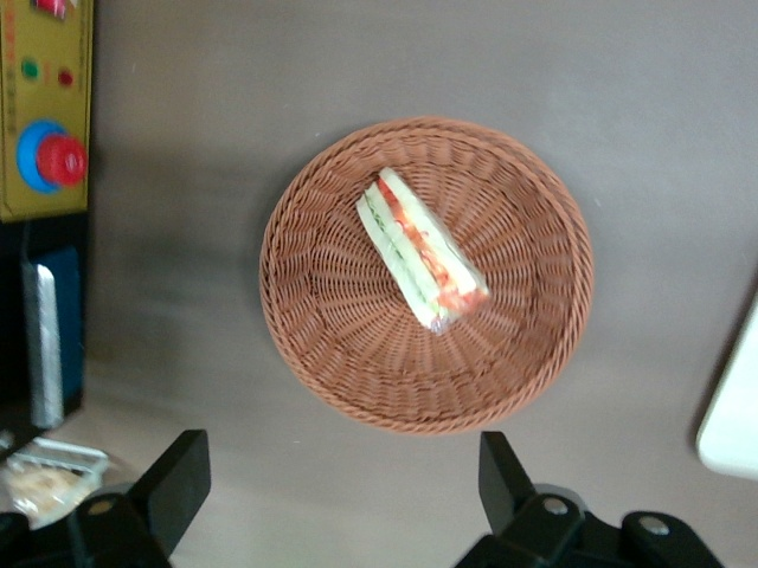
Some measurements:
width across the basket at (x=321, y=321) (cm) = 29
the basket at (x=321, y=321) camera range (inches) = 19
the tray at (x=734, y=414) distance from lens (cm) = 47
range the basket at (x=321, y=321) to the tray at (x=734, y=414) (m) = 0.44
